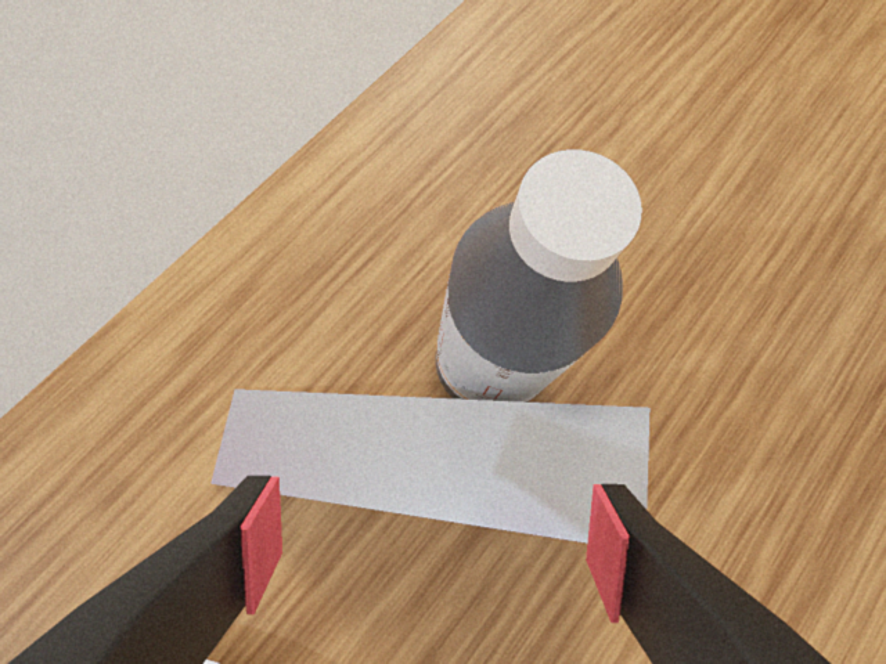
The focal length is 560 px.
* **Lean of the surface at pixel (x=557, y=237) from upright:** 90°
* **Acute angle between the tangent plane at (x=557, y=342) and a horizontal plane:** 64°
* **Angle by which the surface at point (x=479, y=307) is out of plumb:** 26°
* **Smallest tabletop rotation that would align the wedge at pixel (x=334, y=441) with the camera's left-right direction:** 8°
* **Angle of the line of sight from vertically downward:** 17°
